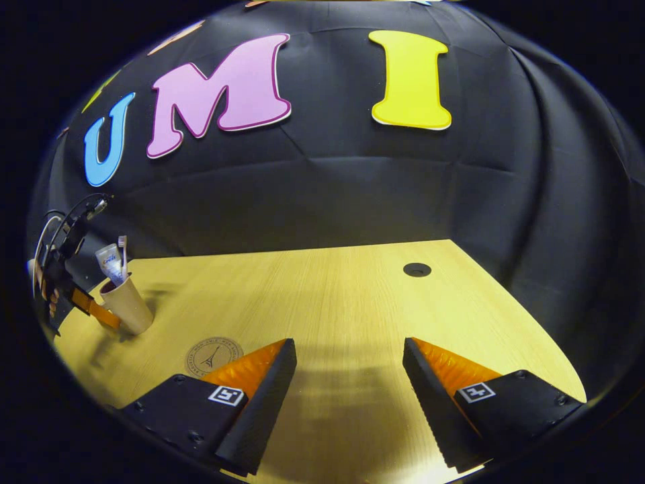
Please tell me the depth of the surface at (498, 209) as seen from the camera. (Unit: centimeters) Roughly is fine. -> 38 centimeters
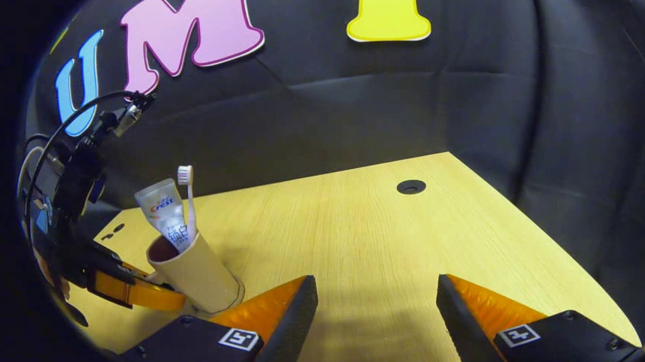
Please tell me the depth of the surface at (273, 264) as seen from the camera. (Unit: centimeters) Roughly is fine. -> 30 centimeters
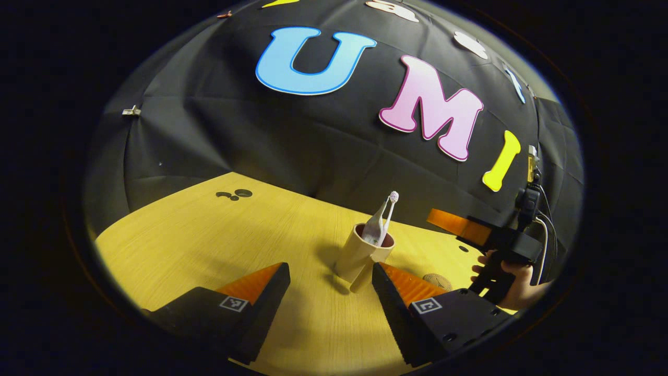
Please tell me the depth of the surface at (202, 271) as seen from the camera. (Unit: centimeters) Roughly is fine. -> 16 centimeters
